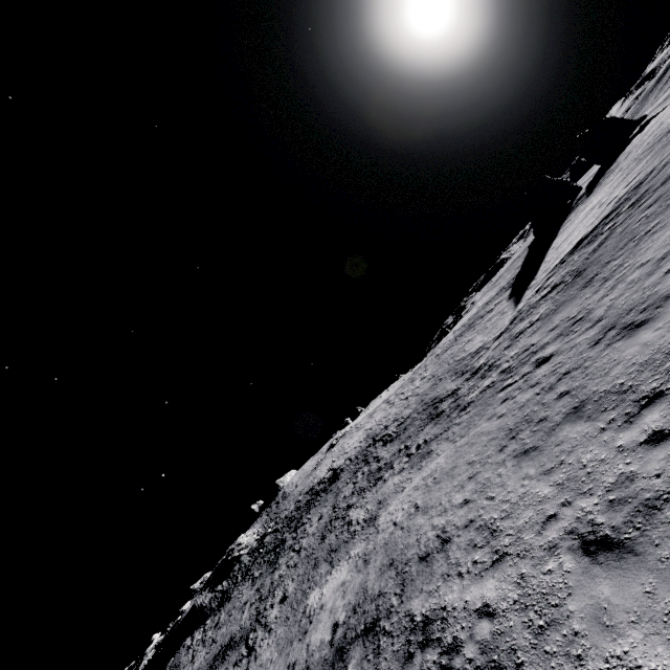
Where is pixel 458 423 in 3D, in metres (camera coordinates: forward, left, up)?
(16.81, -6.17, -4.44)

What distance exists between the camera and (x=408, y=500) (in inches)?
582

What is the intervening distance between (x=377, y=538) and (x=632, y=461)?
12.5 m

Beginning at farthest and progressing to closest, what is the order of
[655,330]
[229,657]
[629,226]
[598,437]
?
[229,657] → [629,226] → [655,330] → [598,437]

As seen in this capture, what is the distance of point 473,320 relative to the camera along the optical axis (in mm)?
39594

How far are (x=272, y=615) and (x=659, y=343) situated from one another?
25.8 m

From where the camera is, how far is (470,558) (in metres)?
7.58

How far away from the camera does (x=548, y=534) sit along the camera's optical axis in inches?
234

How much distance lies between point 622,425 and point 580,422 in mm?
1400

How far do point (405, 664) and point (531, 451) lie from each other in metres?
5.48

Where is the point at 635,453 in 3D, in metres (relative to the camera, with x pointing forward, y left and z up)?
(5.42, -4.87, -1.92)

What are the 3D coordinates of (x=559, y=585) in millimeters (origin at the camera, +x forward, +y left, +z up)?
(4945, -3315, -3701)

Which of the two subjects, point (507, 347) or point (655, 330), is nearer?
point (655, 330)

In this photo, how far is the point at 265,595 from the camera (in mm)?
26844

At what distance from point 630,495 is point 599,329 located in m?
6.70

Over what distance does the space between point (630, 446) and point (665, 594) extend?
2.59 m

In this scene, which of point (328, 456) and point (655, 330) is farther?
point (328, 456)

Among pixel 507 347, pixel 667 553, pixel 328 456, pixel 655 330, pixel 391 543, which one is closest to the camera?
pixel 667 553

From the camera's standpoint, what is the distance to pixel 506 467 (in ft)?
30.1

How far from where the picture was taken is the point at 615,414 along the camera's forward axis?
6.68 metres

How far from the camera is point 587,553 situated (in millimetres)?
4926

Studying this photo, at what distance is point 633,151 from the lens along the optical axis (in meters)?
27.1

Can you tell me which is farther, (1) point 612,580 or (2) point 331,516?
(2) point 331,516
